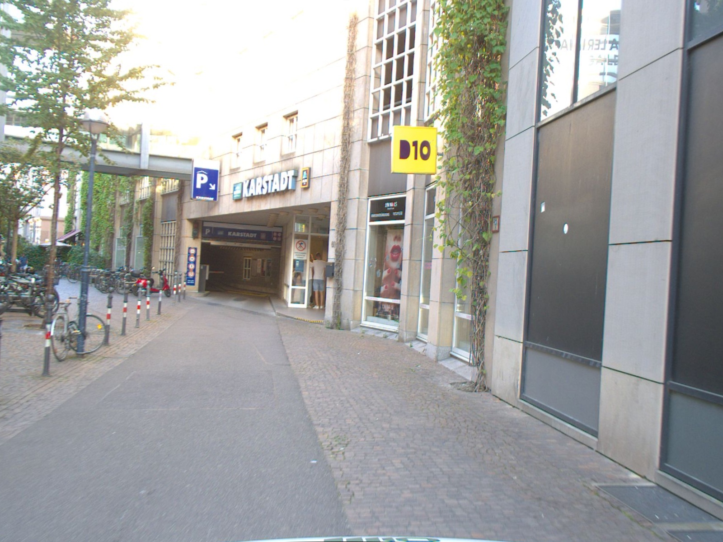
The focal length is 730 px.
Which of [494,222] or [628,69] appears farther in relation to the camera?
[494,222]

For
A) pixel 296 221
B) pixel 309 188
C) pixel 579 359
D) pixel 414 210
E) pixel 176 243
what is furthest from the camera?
pixel 176 243

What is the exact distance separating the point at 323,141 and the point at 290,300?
672cm

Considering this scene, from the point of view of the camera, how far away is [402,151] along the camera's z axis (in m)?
13.2

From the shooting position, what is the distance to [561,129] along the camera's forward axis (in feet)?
25.2

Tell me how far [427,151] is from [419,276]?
346 cm

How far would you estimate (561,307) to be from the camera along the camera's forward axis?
24.8 feet

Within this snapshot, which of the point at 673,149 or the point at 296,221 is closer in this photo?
the point at 673,149

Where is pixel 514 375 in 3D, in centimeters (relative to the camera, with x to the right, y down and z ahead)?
(179, 117, 864)

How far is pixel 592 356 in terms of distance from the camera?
6638 mm

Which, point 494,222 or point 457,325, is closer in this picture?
point 494,222

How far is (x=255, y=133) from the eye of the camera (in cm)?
2528

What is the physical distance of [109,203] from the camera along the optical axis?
4599cm

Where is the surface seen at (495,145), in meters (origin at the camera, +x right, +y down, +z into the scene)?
(1.78, -1.58, 9.69)

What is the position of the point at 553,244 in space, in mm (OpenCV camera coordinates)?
(2034, -270, 7778)

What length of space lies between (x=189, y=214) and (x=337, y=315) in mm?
14722

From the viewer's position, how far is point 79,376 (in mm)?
10028

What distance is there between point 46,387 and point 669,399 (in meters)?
7.16

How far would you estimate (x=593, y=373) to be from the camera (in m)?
6.72

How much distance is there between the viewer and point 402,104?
17235 mm

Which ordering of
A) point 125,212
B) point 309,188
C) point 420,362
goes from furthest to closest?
point 125,212
point 309,188
point 420,362

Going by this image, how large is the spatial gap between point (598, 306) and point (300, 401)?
11.2ft

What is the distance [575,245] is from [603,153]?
903mm
